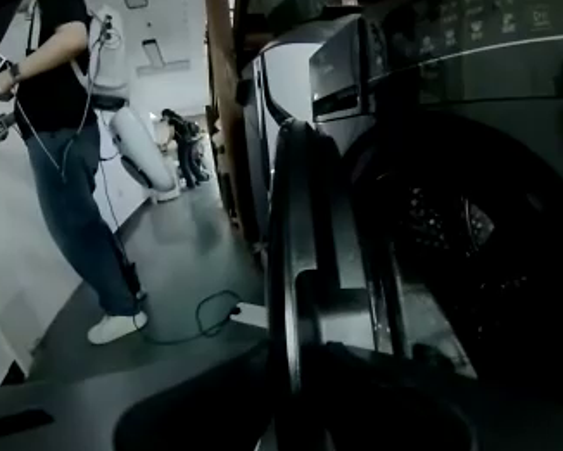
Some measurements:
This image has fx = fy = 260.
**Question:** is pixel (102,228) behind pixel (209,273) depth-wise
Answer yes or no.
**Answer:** No

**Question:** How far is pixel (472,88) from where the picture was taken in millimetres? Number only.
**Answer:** 170

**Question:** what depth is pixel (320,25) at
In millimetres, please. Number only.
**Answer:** 702

